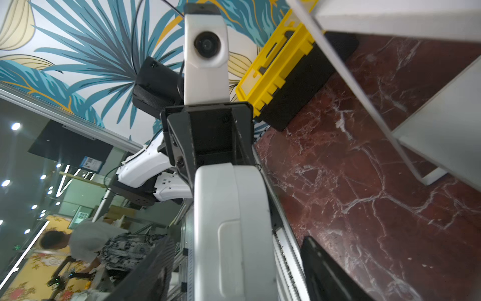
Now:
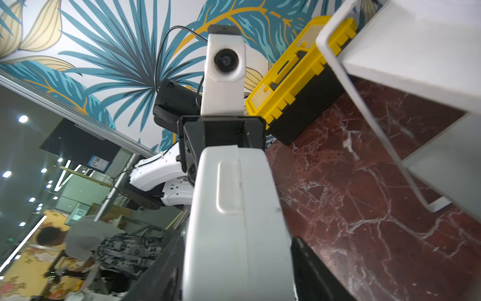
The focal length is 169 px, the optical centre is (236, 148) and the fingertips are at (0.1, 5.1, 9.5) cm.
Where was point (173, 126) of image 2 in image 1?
[156, 112]
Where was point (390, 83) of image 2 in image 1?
[364, 28]
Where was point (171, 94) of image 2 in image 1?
[154, 75]
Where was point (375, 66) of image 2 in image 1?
[347, 11]
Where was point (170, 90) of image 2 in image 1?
[153, 70]
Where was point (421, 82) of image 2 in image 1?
[395, 14]
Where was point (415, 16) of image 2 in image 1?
out of view
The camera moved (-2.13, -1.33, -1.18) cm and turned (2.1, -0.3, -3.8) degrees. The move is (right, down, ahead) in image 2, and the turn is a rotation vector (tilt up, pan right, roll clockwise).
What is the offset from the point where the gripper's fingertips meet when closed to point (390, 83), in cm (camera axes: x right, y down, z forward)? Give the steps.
In image 1: (364, 28)
Lens distortion: small
Without the rotation = (364, 28) rotated by (-2.1, 0.3, 3.8) degrees = (370, 45)
Disparity in y = 45 - 83 = -38 px
Pixels from centre = 45 - 148 = -103 px
Depth = (focal length · move down - pixels from centre · move ahead) / disparity = (169 · (-1.33) - (-103) · (-1.18)) / (-38) = (-224.77 - 121.54) / (-38) = -346.31 / (-38) = 9.1 cm
Right of the camera ≈ 8.3 cm
Down from the camera ≈ -3.3 cm
Offset = (right, down, depth) - fingertips = (8.3, -3.3, 9.1) - (0.1, 5.1, 9.5) = (8.2, -8.4, -0.4) cm
Between the fingers? no
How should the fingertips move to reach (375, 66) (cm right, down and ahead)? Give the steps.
In image 1: (347, 11)
Lens distortion: small
Without the rotation = (347, 11) rotated by (-2.1, 0.3, 3.8) degrees = (354, 28)
Disparity in y = 28 - 66 = -38 px
Pixels from centre = 28 - 148 = -120 px
Depth = (focal length · move down - pixels from centre · move ahead) / disparity = (169 · (-1.33) - (-120) · (-1.18)) / (-38) = (-224.77 - 141.6) / (-38) = -366.37 / (-38) = 9.6 cm
Right of the camera ≈ 8.0 cm
Down from the camera ≈ -4.4 cm
Offset = (right, down, depth) - fingertips = (8.0, -4.4, 9.6) - (0.1, 5.1, 9.5) = (7.9, -9.5, 0.1) cm
Between the fingers? no
